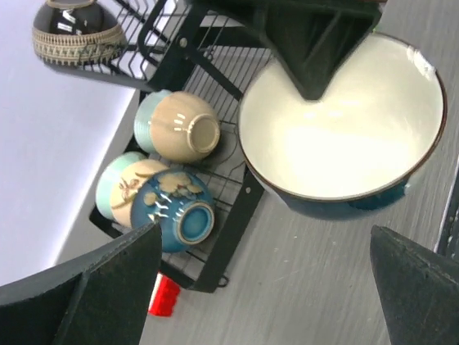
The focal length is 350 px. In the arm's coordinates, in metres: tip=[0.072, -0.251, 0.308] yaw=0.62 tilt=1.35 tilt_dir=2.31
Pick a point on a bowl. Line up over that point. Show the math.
Bowl: pixel (339, 149)
Where the gripper would land: (397, 310)
Offset right in the image ≈ 0.016 m (as if seen from straight overhead; perspective puts the point's pixel left of the landing spot)
Offset up in the image ≈ 0.076 m
Image right, in the arm's axes = (cos(yaw), sin(yaw)) = (cos(0.62), sin(0.62)) = (0.814, 0.581)
Image up, in the arm's axes = (-sin(yaw), cos(yaw)) = (-0.581, 0.814)
Move = offset right * image right + offset up * image up = 0.016 * (0.814, 0.581) + 0.076 * (-0.581, 0.814) = (-0.031, 0.071) m
New position = tip + move = (0.072, -0.251) + (-0.031, 0.071) = (0.041, -0.180) m
Length of the move = sqrt((-0.031)^2 + 0.071^2) = 0.077 m
Already lined up (within 0.02 m)? 0.077 >= 0.02, so no
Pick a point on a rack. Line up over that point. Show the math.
Rack: pixel (195, 53)
Where the gripper would land: (397, 310)
Offset right in the image ≈ -0.131 m
Offset up in the image ≈ 0.245 m
Image right, in the arm's axes = (cos(yaw), sin(yaw)) = (cos(0.62), sin(0.62)) = (0.814, 0.581)
Image up, in the arm's axes = (-sin(yaw), cos(yaw)) = (-0.581, 0.814)
Move = offset right * image right + offset up * image up = -0.131 * (0.814, 0.581) + 0.245 * (-0.581, 0.814) = (-0.249, 0.123) m
New position = tip + move = (0.072, -0.251) + (-0.249, 0.123) = (-0.177, -0.128) m
Length of the move = sqrt((-0.249)^2 + 0.123^2) = 0.278 m
Already lined up (within 0.02 m)? 0.278 >= 0.02, so no
